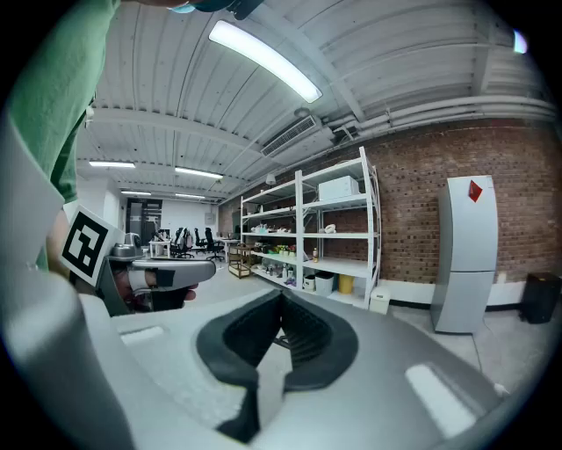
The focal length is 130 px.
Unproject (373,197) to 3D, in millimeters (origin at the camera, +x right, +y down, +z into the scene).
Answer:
(1091, -321, 1413)

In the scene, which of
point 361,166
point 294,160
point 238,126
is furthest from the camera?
point 294,160

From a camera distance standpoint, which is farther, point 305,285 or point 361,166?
point 305,285

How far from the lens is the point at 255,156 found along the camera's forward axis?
293.8 centimetres

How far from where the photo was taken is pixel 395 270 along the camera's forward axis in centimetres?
144.5

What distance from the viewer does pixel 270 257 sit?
2387mm

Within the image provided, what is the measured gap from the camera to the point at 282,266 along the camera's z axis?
2.664 m

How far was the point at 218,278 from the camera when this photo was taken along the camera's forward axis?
8.737 ft

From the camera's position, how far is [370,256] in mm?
1188

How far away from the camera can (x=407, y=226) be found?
4.514 ft

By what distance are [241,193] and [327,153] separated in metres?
3.421

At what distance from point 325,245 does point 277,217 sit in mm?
1348

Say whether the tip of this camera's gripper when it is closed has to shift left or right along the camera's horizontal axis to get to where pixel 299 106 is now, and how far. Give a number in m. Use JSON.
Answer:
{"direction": "right", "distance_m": 0.216}

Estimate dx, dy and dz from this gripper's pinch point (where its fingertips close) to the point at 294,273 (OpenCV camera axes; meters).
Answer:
(0.210, 0.868, 2.244)

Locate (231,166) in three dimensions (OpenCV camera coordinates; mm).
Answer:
(-1450, -1590, 3377)

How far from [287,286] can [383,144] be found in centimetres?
267.7

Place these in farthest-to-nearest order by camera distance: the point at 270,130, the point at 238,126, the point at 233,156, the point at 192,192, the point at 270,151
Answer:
1. the point at 192,192
2. the point at 233,156
3. the point at 270,151
4. the point at 270,130
5. the point at 238,126

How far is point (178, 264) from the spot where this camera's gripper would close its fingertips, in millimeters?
124

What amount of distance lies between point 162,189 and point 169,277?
608.1 cm

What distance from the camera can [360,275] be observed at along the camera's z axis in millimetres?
1256

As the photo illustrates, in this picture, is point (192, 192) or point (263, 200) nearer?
point (263, 200)

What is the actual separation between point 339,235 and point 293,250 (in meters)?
1.055

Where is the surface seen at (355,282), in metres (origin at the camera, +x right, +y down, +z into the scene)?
(1.118, 0.919, 1.828)

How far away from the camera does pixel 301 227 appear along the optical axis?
1.887 metres

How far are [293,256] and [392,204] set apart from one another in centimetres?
175.6

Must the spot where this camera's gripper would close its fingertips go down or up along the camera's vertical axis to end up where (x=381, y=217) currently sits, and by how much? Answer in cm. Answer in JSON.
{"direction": "up", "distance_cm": 14.2}

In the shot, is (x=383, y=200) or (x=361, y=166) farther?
(x=383, y=200)
